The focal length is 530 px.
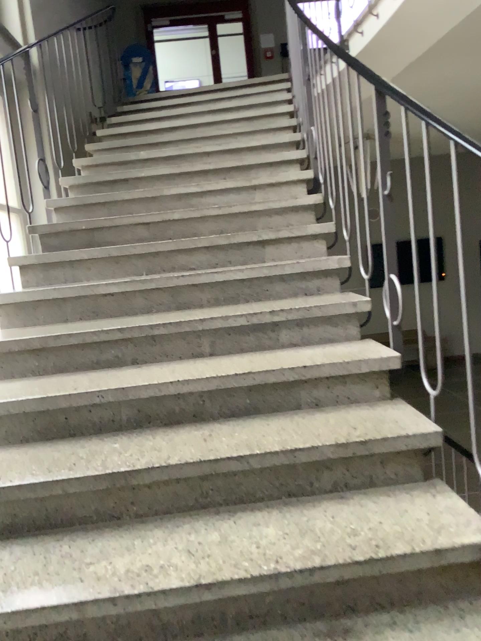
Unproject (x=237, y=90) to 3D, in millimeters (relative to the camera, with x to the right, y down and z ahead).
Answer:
(-13, -2066, 4895)

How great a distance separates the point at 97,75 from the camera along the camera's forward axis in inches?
175

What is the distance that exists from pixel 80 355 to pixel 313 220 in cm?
142

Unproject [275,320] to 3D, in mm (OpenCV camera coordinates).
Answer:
(141, 27, 2062)

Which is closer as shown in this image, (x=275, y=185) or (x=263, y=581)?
(x=263, y=581)

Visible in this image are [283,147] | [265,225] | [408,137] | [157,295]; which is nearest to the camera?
[408,137]

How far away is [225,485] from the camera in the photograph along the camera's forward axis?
1.49 metres

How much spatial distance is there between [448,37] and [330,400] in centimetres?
298

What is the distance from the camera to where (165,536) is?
1381 mm

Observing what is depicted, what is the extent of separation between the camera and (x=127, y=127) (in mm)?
4434

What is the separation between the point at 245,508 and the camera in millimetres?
1480

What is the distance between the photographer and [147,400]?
1.76 metres

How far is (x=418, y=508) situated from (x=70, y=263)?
197 cm

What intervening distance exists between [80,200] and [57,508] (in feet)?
6.95

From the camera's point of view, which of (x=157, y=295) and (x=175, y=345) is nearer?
(x=175, y=345)

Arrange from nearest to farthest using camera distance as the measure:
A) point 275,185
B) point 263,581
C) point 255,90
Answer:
point 263,581, point 275,185, point 255,90

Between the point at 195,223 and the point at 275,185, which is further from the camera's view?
the point at 275,185

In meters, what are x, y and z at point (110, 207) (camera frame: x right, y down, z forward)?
(-0.75, -0.61, 3.07)

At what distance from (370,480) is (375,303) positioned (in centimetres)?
75

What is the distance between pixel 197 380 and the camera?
1.77m

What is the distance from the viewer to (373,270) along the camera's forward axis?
2.05m

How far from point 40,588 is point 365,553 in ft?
2.44

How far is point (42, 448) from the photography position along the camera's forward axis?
1683mm
